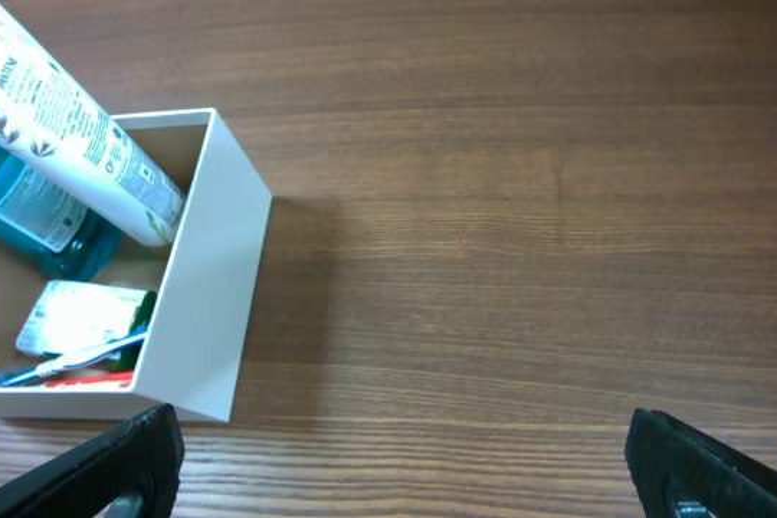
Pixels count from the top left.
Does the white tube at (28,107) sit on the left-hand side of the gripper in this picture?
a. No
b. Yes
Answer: b
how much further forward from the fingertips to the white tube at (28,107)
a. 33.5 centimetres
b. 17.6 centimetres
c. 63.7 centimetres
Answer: b
